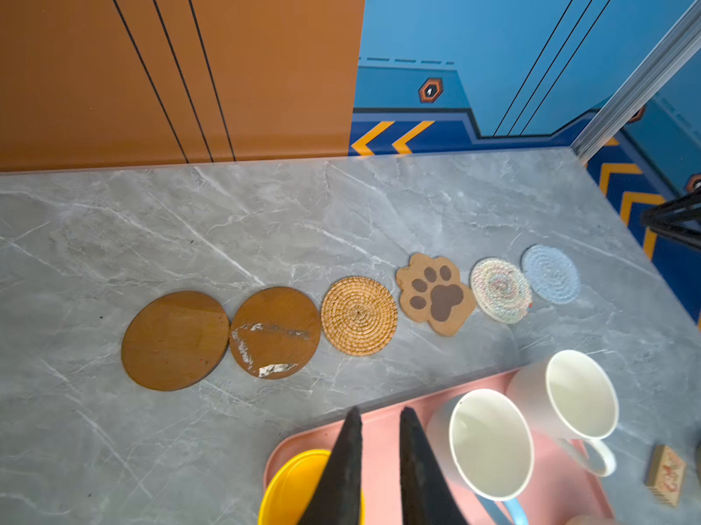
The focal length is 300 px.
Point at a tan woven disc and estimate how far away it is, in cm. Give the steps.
Location: (358, 305)
Edges: (359, 277), (359, 355)
Apparent size = 355 - 277 = 78 px
Actual size ~ 10.3 cm
Distance from the camera = focal length * actual size / apparent size = 300 * 10.3 / 78 = 39.6 cm
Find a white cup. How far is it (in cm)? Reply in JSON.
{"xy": [563, 392], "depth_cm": 35.7}
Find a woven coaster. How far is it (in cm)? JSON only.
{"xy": [498, 281], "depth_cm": 47.7}
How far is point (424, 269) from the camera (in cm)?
46.1
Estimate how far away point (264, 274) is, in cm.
41.4
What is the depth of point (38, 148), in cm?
41.5
